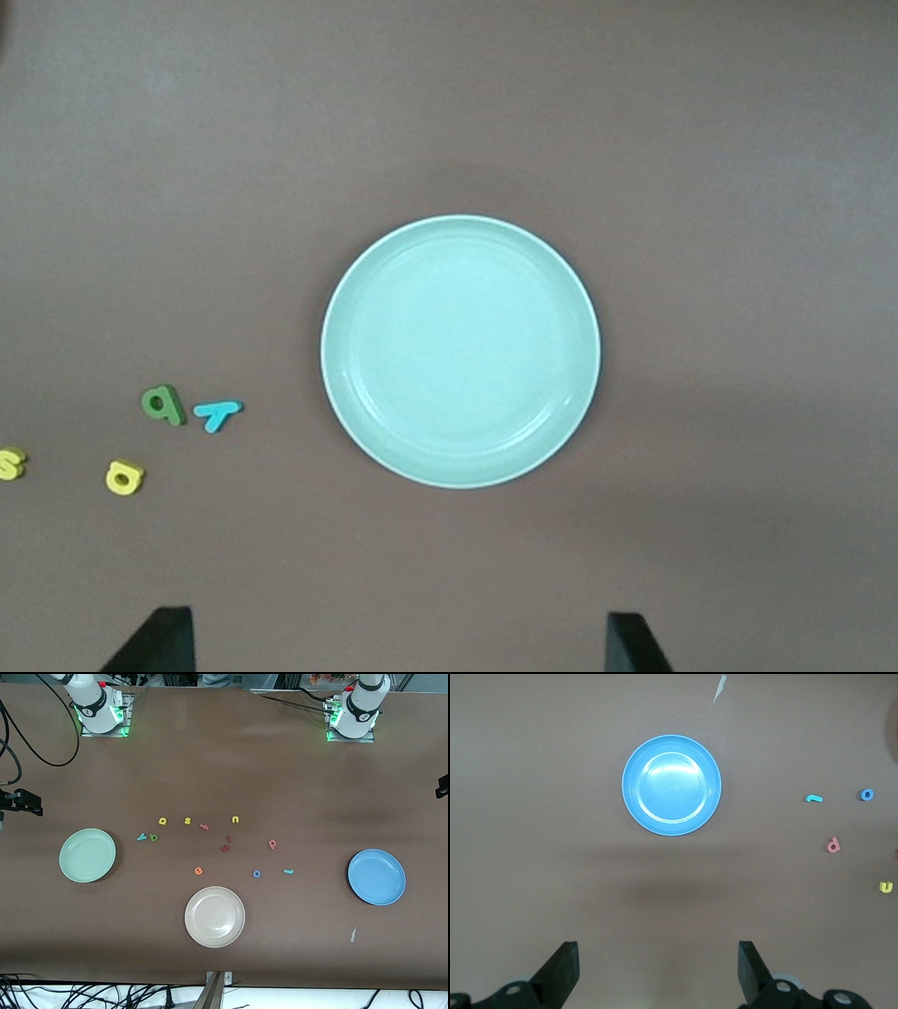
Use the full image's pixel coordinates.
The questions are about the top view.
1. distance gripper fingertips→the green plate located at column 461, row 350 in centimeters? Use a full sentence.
The straight-line distance between the gripper tips and the green plate located at column 461, row 350 is 36.2 cm.
